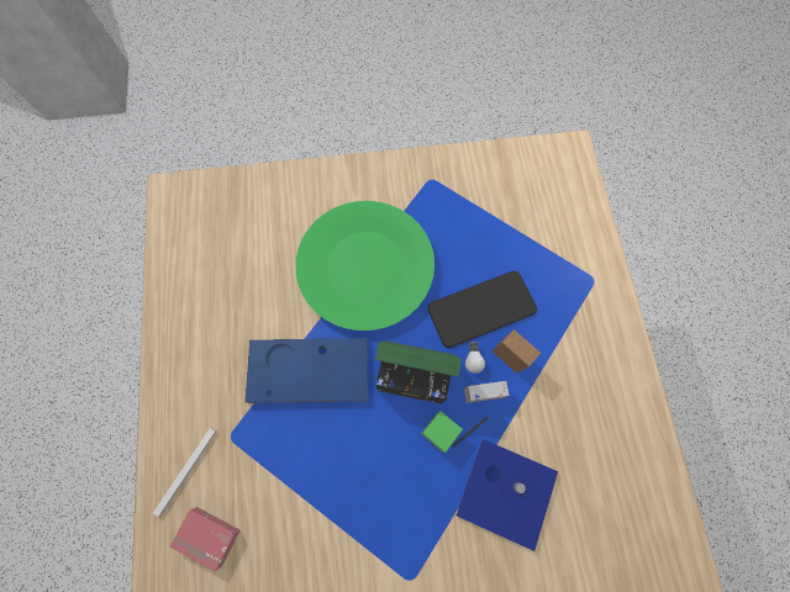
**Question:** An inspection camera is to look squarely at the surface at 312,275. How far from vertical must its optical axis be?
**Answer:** About 24 degrees

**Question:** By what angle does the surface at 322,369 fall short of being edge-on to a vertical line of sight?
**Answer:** About 90 degrees

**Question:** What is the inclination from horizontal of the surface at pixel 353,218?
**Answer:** About 24 degrees

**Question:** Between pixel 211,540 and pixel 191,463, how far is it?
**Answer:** About 10.6 centimetres

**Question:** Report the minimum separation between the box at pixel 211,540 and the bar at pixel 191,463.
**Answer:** About 3.6 centimetres

